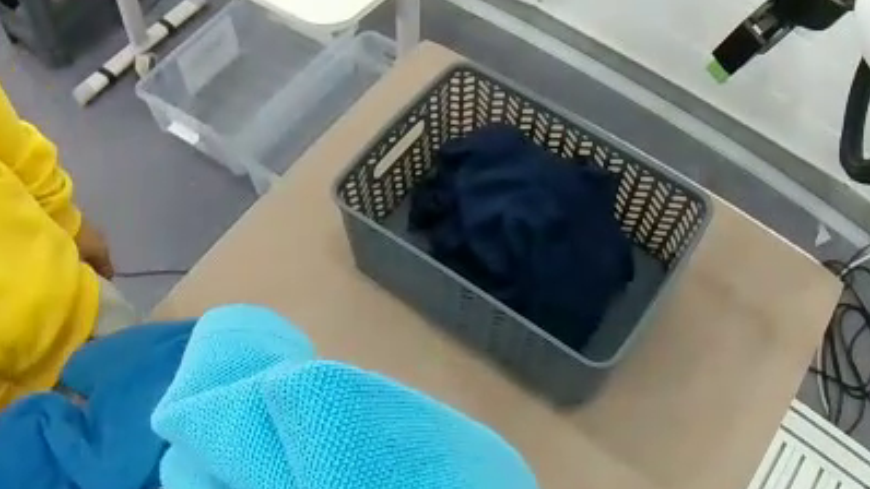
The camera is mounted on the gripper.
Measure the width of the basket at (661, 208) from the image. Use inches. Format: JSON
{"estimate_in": 12.9}
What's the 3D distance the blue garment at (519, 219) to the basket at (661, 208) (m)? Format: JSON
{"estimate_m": 0.165}
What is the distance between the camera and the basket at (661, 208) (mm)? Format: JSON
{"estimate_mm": 744}
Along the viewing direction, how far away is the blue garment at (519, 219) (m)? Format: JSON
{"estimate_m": 0.687}
